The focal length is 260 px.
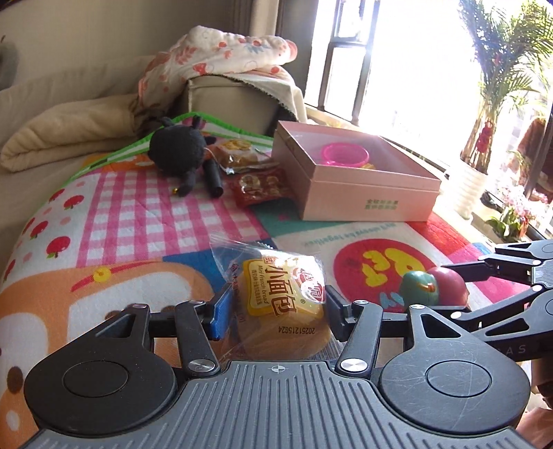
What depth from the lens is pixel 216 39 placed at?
479 millimetres

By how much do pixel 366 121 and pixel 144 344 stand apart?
3058 mm

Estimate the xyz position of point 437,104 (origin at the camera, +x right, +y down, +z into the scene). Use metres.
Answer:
(1.479, -1.143, 1.851)

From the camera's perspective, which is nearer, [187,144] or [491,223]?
[187,144]

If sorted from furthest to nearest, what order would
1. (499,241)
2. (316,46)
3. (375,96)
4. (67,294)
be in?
1. (316,46)
2. (375,96)
3. (499,241)
4. (67,294)

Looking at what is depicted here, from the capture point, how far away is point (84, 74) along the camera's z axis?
667 mm

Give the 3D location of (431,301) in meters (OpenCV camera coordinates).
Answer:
(0.116, 0.055, 0.165)

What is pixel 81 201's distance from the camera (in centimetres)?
25.4

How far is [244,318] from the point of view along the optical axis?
11.9 centimetres

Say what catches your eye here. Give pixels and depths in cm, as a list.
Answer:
- wrapped mini bread bun (280,304): 11.9 cm
- black plush toy (180,149): 31.4 cm
- box (363,193): 28.3 cm

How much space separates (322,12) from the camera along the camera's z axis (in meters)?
2.545

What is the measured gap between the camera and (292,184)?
319mm

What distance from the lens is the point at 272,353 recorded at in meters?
0.116

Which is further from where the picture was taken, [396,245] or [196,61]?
[196,61]

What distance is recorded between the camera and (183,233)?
24.6 centimetres

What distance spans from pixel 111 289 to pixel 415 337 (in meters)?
0.205

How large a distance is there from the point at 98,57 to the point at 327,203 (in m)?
1.279

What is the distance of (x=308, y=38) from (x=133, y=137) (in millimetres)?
883
